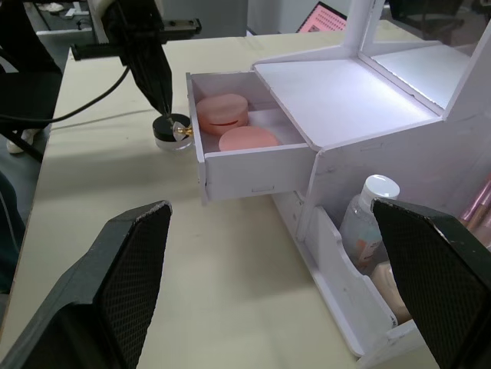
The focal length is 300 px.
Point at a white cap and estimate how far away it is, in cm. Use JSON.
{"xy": [379, 186], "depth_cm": 20.0}
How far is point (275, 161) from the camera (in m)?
0.228
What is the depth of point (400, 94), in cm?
28.3
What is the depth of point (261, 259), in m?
0.285
